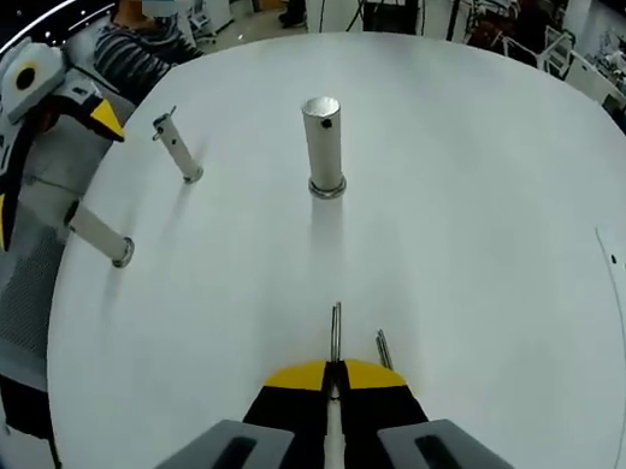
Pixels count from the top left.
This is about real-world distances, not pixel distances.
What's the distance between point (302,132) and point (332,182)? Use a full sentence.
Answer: The segment joining point (302,132) and point (332,182) has a length of 7.6 cm.
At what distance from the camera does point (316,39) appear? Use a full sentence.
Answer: From the viewpoint of this photo, point (316,39) is 34.7 cm away.
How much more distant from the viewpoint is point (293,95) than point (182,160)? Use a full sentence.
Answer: The distance from the camera to point (293,95) exceeds that to point (182,160) by 7.0 cm.
